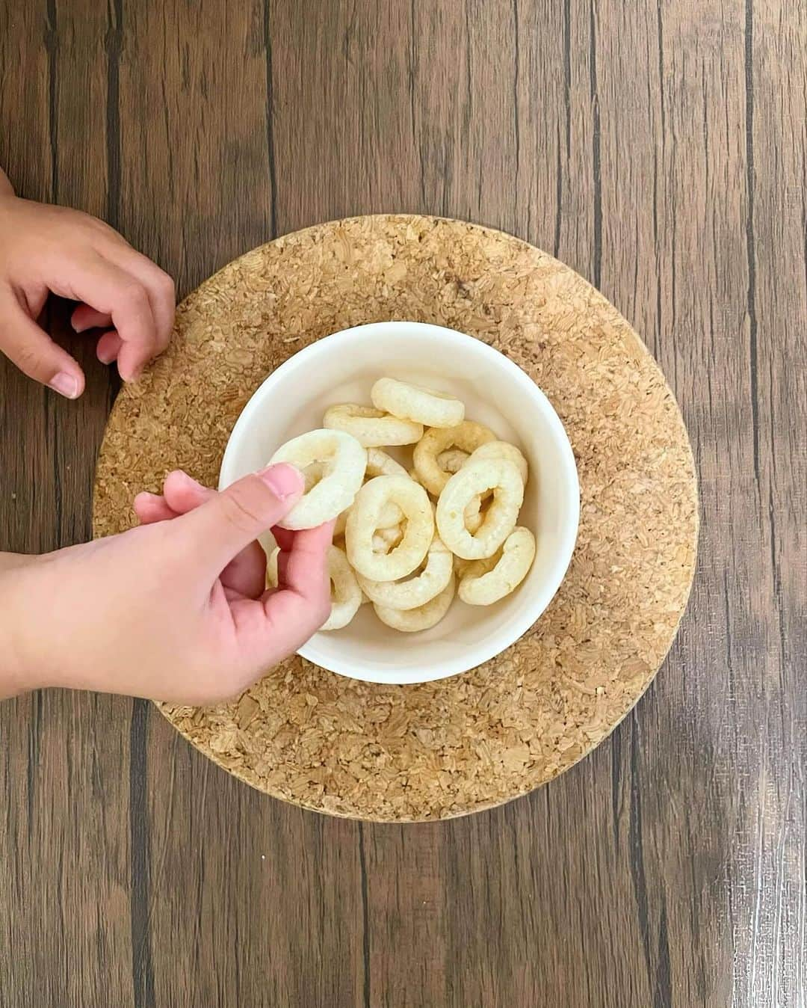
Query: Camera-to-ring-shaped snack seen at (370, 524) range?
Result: 429 millimetres
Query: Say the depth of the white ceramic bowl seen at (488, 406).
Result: 458 millimetres
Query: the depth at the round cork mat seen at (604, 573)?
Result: 460 millimetres
